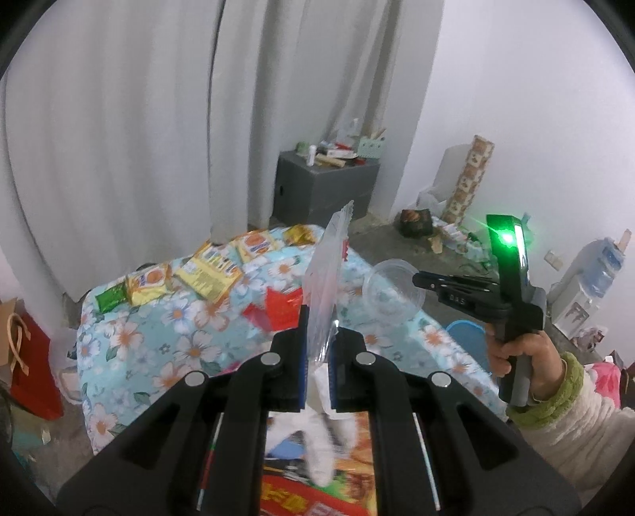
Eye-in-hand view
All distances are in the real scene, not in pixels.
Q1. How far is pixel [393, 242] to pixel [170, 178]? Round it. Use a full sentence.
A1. A string stretched from pixel [393, 242] to pixel [170, 178] would measure 131 centimetres.

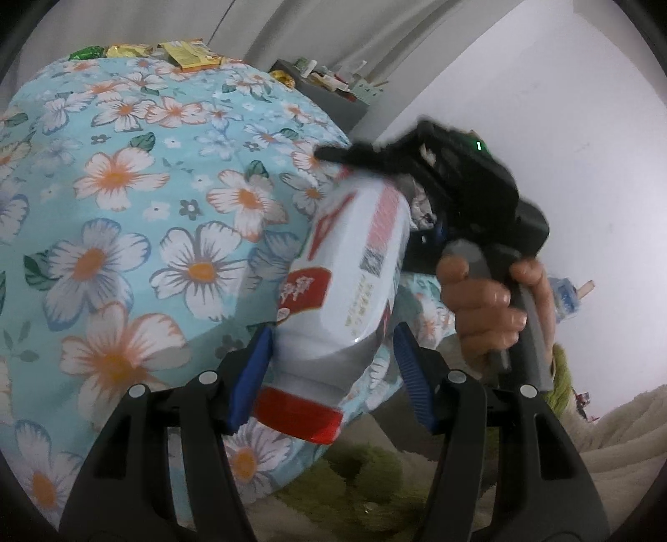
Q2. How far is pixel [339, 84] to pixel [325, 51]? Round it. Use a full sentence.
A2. A string stretched from pixel [339, 84] to pixel [325, 51] would measure 27 centimetres.

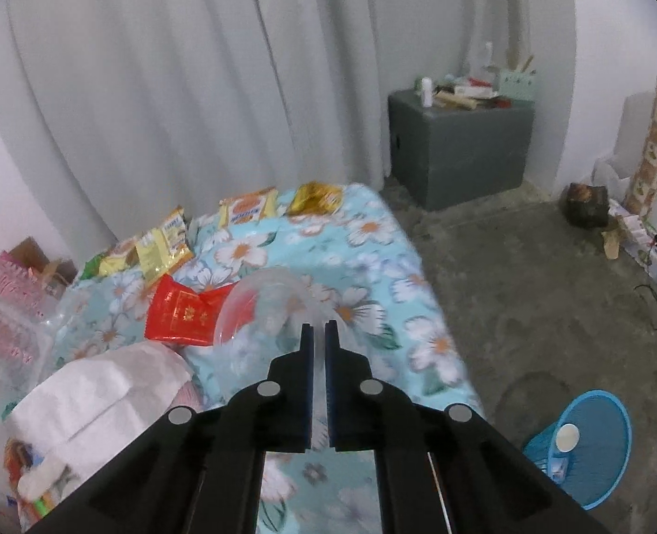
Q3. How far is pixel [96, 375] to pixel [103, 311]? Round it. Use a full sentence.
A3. A string stretched from pixel [96, 375] to pixel [103, 311] would measure 22 centimetres.

